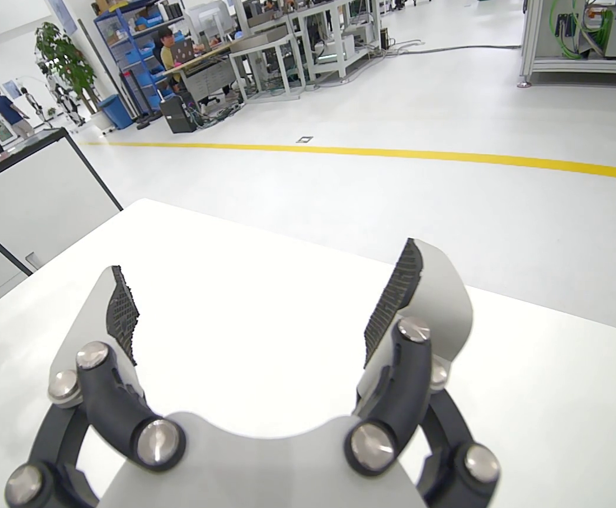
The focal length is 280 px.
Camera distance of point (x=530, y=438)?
24 centimetres
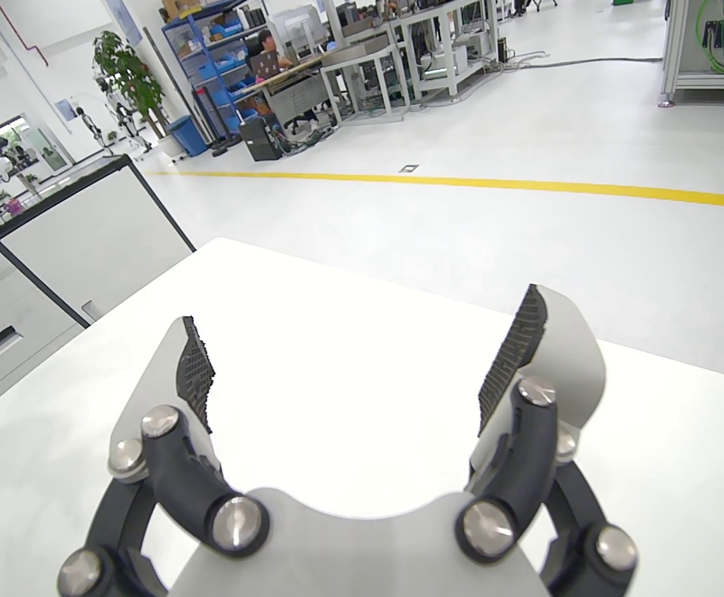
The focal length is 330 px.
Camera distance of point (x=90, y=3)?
487 centimetres
